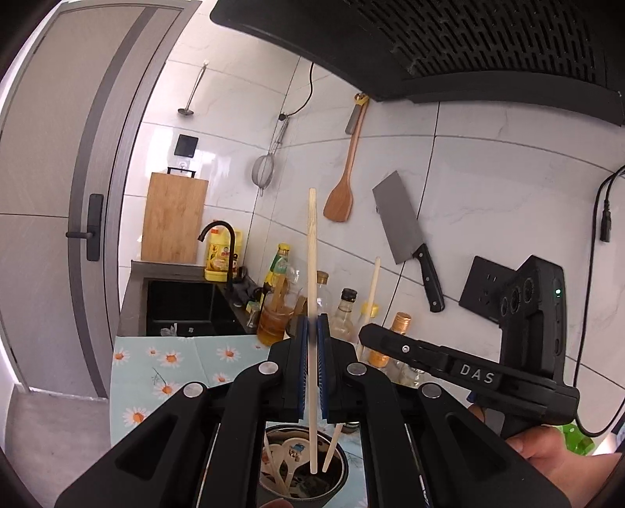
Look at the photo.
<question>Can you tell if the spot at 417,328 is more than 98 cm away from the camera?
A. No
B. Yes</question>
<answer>A.</answer>
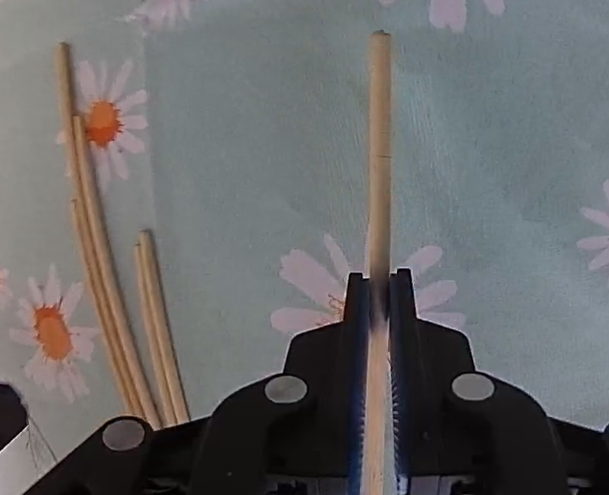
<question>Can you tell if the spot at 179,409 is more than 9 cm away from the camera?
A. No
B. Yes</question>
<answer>B.</answer>
